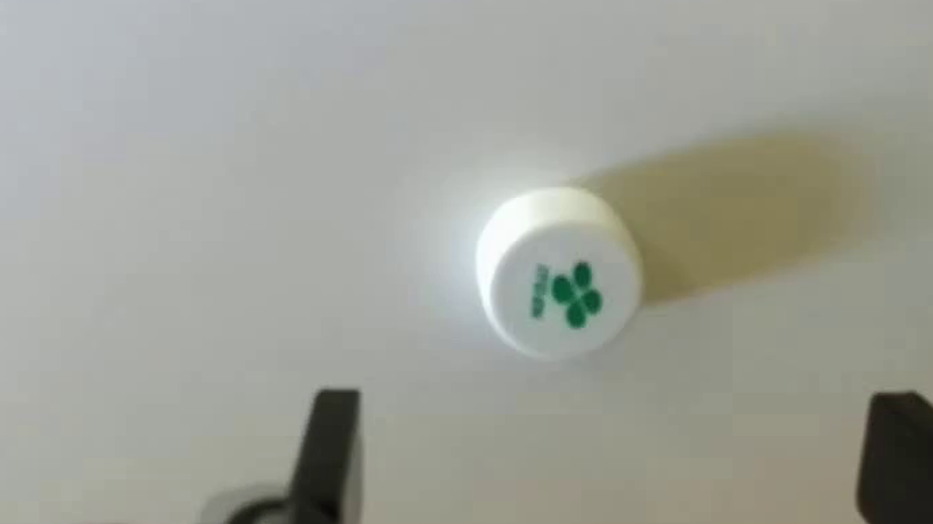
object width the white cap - 3 cm
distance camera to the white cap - 18 cm
